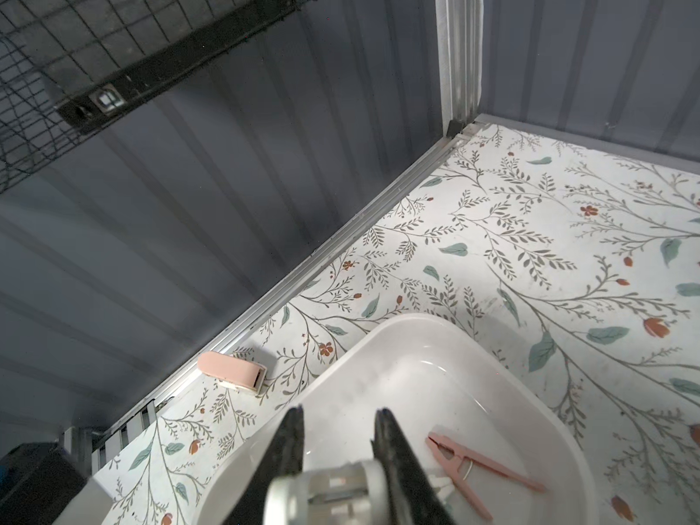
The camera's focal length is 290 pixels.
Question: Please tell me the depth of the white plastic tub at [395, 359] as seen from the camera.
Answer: The camera is 10.1 inches from the white plastic tub at [395, 359].

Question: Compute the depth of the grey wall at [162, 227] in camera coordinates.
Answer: Looks like 12.4 inches.

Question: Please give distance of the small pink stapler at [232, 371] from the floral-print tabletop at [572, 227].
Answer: I'd say 14.7 inches.

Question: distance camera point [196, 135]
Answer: Depth: 11.5 inches.

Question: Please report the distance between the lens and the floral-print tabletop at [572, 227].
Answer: Looks like 12.2 inches.

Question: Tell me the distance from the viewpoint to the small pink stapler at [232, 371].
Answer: Roughly 11.4 inches from the viewpoint.

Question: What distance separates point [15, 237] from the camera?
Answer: It's about 9.7 inches away.

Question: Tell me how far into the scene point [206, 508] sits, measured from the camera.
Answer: Its depth is about 7.8 inches.

